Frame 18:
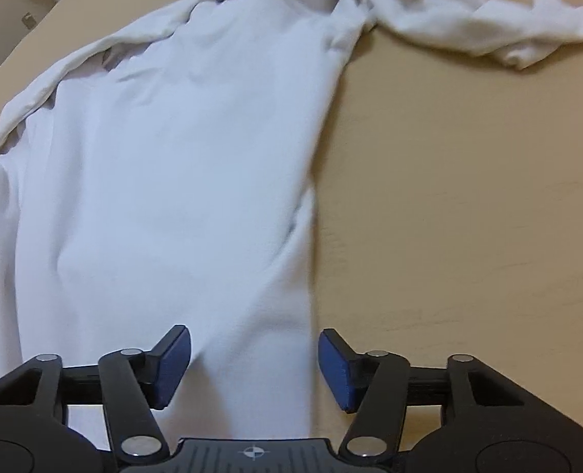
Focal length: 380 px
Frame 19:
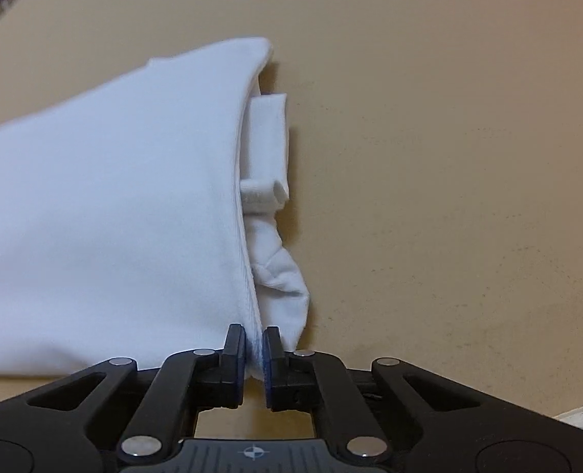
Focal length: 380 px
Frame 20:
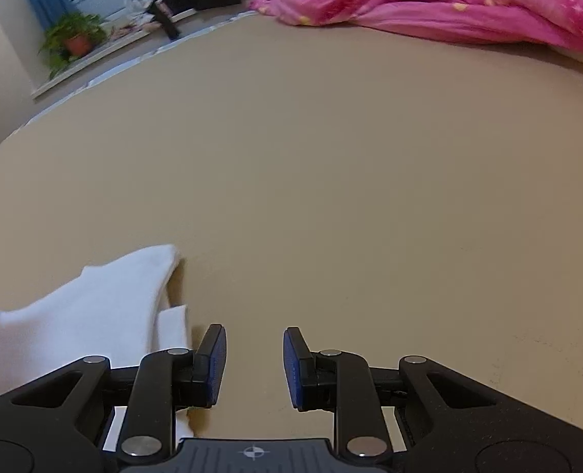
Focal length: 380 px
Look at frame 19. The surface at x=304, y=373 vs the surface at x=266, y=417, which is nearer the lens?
the surface at x=304, y=373

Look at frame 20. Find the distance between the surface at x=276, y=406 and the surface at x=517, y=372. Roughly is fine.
6 inches

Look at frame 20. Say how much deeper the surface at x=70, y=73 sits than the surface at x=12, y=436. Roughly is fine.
64 inches

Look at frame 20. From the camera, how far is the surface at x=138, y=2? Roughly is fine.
63 inches

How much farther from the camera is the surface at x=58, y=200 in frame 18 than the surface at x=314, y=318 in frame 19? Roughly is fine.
3 inches

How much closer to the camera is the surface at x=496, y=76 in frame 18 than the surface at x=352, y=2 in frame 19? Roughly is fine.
4 inches

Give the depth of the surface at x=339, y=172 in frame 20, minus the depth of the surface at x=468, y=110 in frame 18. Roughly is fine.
6 inches

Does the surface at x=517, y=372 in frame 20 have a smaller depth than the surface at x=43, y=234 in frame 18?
yes

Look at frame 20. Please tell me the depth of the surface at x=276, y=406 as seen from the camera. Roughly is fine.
9 inches

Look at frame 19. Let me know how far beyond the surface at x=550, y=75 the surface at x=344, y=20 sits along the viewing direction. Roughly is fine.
3 inches

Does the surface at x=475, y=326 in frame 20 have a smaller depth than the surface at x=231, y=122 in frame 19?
no

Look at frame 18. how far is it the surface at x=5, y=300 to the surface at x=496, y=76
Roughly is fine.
16 inches

